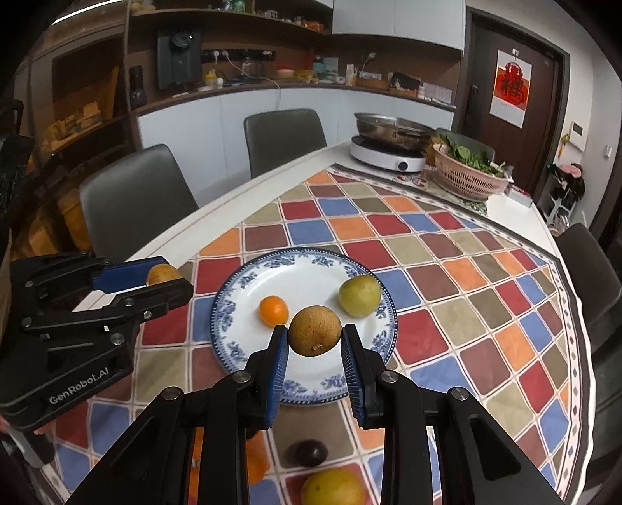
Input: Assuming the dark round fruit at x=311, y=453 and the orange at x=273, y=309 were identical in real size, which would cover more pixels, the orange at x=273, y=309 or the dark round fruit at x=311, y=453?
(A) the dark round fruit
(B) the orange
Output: (A) the dark round fruit
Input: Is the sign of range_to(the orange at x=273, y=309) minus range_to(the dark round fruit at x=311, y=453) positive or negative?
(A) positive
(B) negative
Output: (A) positive
